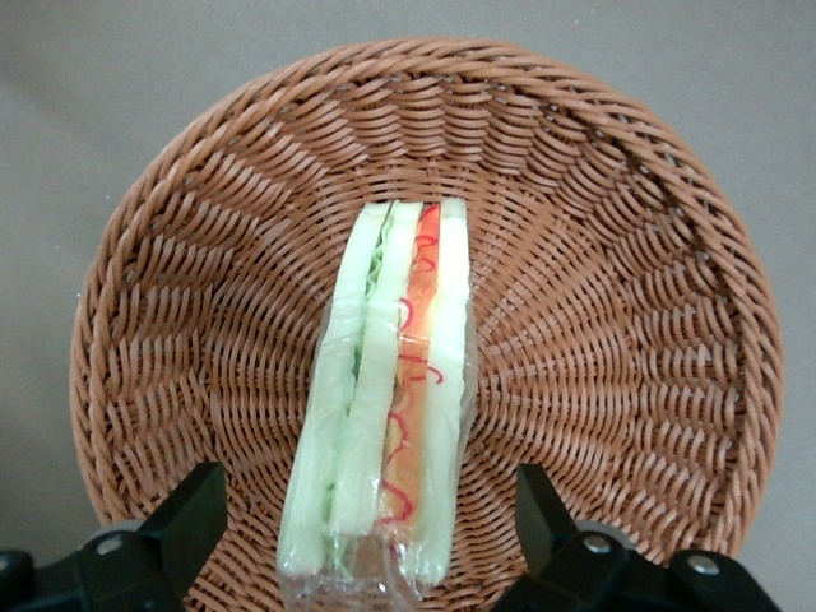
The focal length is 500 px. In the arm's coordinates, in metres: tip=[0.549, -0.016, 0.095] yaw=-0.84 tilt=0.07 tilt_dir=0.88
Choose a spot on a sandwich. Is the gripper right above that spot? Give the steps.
Sandwich: at (384, 407)
Where the gripper would land: (374, 470)
Gap right in the image ≈ 0.004 m
Gap up in the image ≈ 0.024 m
Image right, in the arm's axes = (cos(yaw), sin(yaw)) = (cos(-0.84), sin(-0.84)) = (0.667, -0.745)
Image up, in the arm's axes = (-sin(yaw), cos(yaw)) = (0.745, 0.667)
Move = gap right * image right + gap up * image up = 0.004 * (0.667, -0.745) + 0.024 * (0.745, 0.667) = (0.021, 0.013) m
Goal = tip + move = (0.549, -0.016) + (0.021, 0.013) = (0.570, -0.003) m
Length of the move = sqrt(0.021^2 + 0.013^2) = 0.025 m
Lined up (within 0.02 m)? 0.025 >= 0.02, so no
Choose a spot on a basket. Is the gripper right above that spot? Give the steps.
Basket: at (611, 231)
Where the gripper would land: (374, 470)
Gap right in the image ≈ 0.105 m
Gap up in the image ≈ 0.082 m
Image right, in the arm's axes = (cos(yaw), sin(yaw)) = (cos(-0.84), sin(-0.84)) = (0.667, -0.745)
Image up, in the arm's axes = (-sin(yaw), cos(yaw)) = (0.745, 0.667)
Move = gap right * image right + gap up * image up = 0.105 * (0.667, -0.745) + 0.082 * (0.745, 0.667) = (0.131, -0.024) m
Goal = tip + move = (0.549, -0.016) + (0.131, -0.024) = (0.680, -0.040) m
Length of the move = sqrt(0.131^2 + (-0.024)^2) = 0.133 m
Lined up (within 0.02 m)? 0.133 >= 0.02, so no
